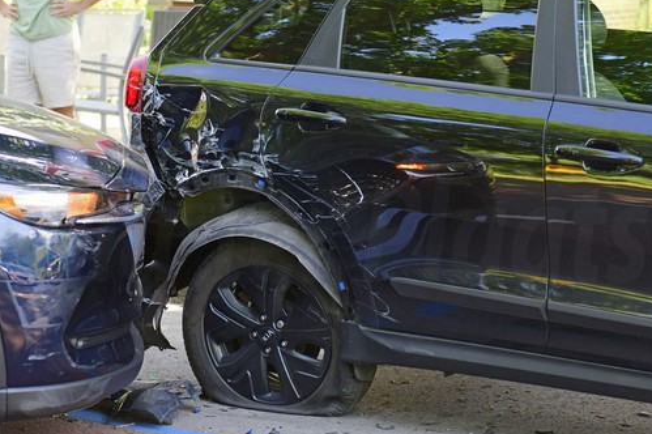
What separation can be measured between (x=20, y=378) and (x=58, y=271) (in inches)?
14.6

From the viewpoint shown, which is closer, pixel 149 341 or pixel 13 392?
pixel 13 392

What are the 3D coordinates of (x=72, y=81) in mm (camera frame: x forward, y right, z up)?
(8677, -1545, 825)

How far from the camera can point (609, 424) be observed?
5.91 meters

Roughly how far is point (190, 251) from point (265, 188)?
1.38ft

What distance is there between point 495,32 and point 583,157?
643mm

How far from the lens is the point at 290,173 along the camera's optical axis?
5548 millimetres

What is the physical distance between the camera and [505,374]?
519 centimetres

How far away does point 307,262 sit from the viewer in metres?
5.50

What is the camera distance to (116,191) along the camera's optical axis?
497 cm

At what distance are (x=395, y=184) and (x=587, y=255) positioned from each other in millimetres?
774

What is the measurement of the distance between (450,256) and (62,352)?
1.46 m

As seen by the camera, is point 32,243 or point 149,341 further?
point 149,341

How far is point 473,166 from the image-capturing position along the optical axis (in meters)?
5.16

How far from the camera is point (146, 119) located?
5902mm

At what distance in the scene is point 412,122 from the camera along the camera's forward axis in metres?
5.31

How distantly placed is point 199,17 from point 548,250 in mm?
1855

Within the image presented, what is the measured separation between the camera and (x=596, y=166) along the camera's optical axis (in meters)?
4.96

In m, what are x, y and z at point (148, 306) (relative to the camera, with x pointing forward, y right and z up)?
(5.90, -0.74, -0.37)

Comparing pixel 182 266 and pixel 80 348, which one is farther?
pixel 182 266

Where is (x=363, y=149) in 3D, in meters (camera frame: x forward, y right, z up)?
(5.39, 0.14, 0.25)
